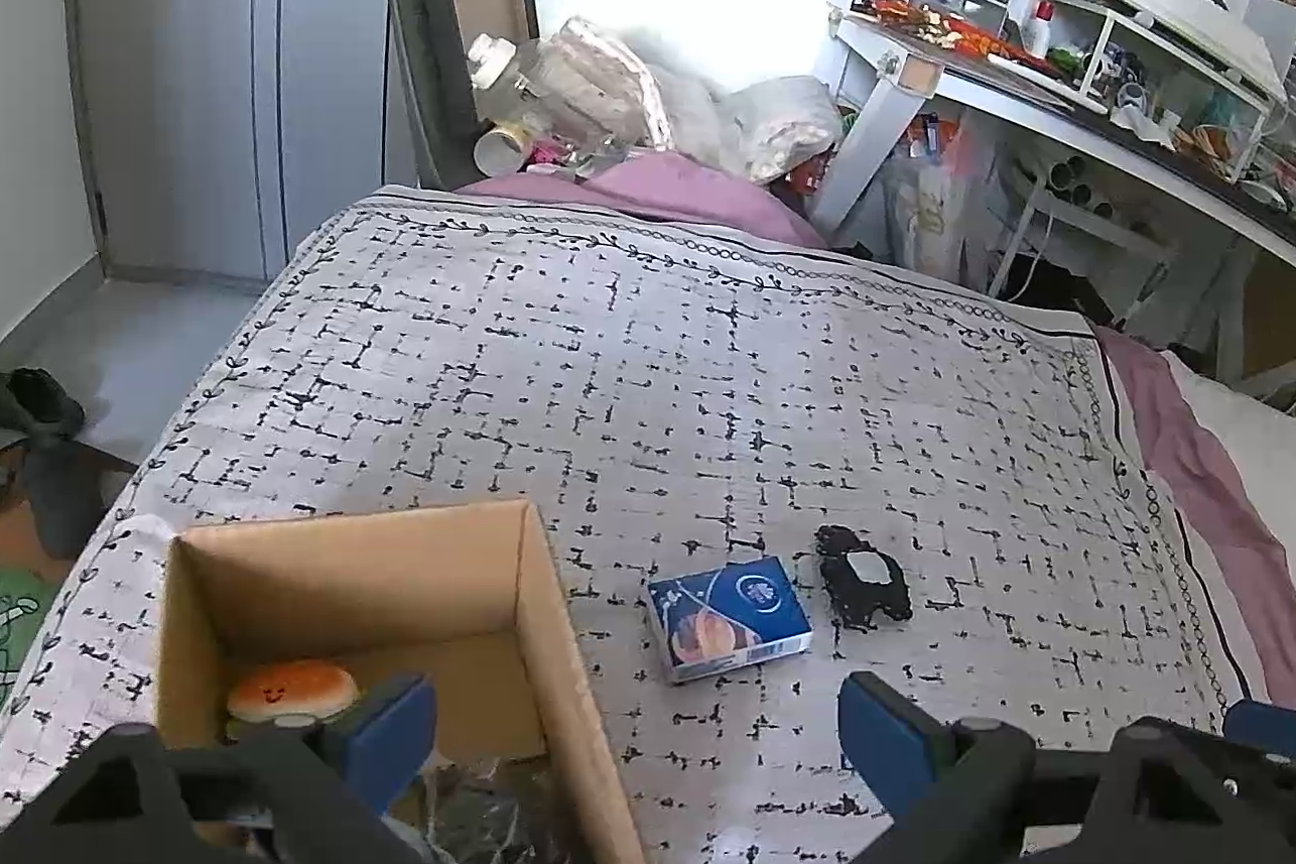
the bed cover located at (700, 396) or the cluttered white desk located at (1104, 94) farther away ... cluttered white desk
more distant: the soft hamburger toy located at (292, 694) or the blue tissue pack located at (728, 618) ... blue tissue pack
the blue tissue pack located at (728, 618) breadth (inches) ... 3.0
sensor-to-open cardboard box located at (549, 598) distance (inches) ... 11.0
